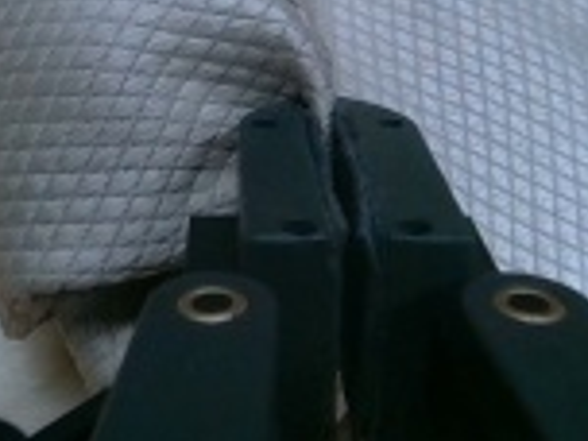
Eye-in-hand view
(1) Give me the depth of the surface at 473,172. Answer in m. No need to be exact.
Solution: 0.11 m
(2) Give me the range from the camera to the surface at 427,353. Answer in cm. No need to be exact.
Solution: 8 cm
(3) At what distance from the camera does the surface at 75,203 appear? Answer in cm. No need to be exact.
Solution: 9 cm
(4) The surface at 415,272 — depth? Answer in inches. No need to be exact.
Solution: 3 in
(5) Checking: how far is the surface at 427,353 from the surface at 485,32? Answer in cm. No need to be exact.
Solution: 6 cm
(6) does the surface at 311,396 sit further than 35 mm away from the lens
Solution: yes
